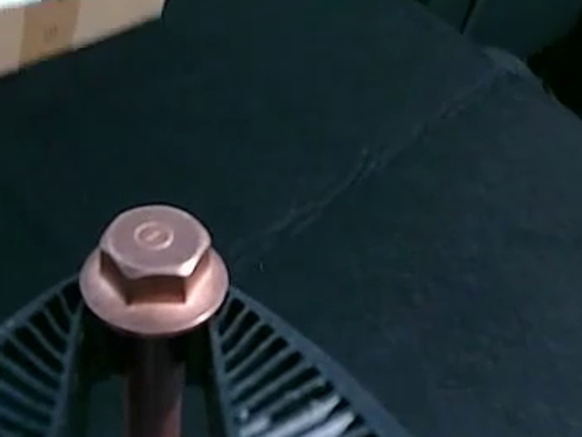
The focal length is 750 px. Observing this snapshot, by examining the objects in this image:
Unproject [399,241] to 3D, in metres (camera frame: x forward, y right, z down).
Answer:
(0.470, 0.066, 0.014)

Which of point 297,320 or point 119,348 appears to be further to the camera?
point 297,320

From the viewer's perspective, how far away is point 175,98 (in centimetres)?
47.4

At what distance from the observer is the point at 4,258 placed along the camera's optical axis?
357 mm

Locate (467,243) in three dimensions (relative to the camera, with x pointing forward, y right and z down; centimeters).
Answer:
(49.2, 11.0, 1.5)

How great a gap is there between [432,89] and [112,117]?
261mm

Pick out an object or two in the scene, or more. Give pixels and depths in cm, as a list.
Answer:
- bolt (155, 261): 10.6 cm

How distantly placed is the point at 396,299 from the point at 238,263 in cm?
9.5

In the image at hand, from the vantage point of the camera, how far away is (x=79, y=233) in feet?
1.257

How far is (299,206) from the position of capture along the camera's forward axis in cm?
45.6

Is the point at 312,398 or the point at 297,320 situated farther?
the point at 297,320

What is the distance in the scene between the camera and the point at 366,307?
0.429 meters

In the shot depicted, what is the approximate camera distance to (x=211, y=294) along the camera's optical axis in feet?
0.360

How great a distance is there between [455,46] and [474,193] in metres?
0.170

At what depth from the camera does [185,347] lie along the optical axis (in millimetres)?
113

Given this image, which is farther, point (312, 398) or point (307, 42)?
point (307, 42)

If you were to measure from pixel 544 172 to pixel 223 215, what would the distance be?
10.35 inches

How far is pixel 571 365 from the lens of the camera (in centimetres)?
45.9
